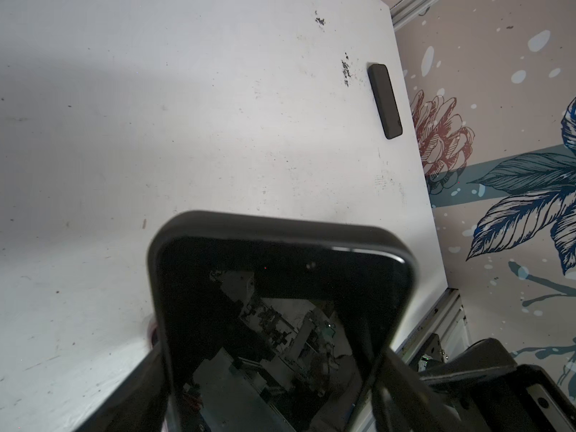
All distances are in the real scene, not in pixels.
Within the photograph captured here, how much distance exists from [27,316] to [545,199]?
2.724ft

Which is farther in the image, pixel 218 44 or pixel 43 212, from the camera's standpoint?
pixel 218 44

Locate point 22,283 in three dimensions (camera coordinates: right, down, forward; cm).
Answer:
(-17.6, 4.2, 14.7)

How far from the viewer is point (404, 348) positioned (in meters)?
0.485

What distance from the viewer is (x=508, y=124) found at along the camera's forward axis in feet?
1.905

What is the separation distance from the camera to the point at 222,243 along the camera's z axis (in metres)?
0.059

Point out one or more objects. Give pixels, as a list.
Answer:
- black-cased phone (279, 284)

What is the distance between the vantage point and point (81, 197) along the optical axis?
173mm

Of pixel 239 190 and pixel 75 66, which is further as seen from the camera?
pixel 239 190

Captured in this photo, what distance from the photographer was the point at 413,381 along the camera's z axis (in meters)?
0.074

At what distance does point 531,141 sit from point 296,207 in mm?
571

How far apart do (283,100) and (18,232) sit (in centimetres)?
30.5

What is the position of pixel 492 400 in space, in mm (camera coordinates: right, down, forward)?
(161, 136, 211)

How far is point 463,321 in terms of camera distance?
700mm

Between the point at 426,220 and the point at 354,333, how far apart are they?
0.635m

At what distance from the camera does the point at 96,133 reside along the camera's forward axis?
18.4 cm

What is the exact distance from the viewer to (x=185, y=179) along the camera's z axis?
230mm

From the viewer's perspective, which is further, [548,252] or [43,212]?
[548,252]
